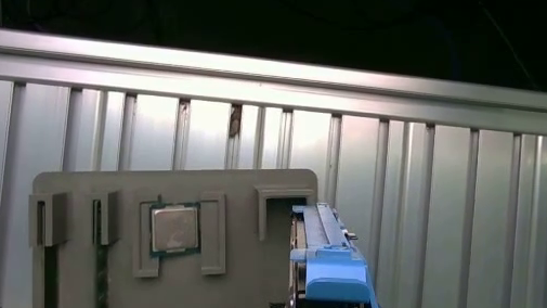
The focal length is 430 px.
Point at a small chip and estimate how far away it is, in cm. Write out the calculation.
Pixel: (173, 222)
Edges: (175, 205), (175, 252)
Size in the image = 252 - 205 = 47 px
Real size: about 3.4 cm
Distance from the camera = focal length * real size / size in the image = 430 * 3.4 / 47 = 31.1 cm
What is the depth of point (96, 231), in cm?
29.0
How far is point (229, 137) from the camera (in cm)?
33.4
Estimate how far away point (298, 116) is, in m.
0.34
